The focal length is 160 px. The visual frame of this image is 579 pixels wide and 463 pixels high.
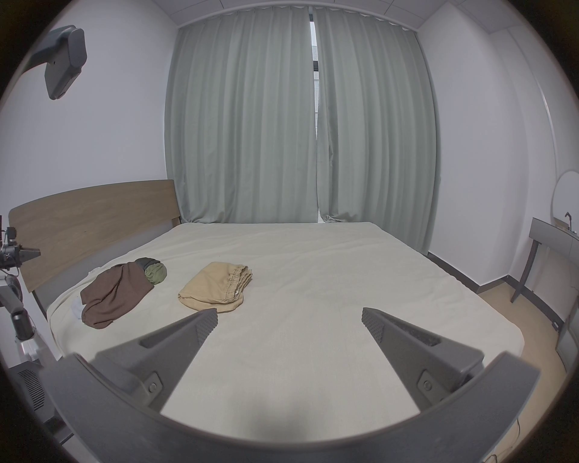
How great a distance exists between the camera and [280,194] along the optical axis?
56.18 inches

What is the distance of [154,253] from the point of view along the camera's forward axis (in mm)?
780

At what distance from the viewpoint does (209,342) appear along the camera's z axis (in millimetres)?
327

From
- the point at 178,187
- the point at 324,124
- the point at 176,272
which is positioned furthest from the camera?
the point at 178,187

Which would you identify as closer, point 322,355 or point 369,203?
point 322,355

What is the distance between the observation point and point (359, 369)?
0.255m

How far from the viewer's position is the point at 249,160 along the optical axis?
132.8cm

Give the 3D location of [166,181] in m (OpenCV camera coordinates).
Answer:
(-1.200, -0.493, 1.249)

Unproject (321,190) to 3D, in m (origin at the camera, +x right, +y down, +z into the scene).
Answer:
(0.294, -0.384, 1.394)

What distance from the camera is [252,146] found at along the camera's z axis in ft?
4.171

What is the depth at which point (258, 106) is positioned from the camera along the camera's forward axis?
1.156m

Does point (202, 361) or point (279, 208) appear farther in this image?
point (279, 208)

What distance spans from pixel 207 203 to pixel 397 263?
161.5 cm

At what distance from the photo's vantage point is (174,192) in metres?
1.367

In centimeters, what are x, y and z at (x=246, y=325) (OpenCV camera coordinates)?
(-12.0, 26.3, 39.4)

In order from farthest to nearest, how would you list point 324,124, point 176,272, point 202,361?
point 324,124
point 176,272
point 202,361

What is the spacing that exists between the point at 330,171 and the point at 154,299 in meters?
1.491

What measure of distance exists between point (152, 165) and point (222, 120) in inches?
30.48

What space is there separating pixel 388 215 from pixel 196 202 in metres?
1.956

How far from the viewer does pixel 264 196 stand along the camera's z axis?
142.7 centimetres

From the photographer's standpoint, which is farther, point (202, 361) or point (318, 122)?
point (318, 122)

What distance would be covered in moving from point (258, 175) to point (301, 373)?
55.22 inches

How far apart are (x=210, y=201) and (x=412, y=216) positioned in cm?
207.9
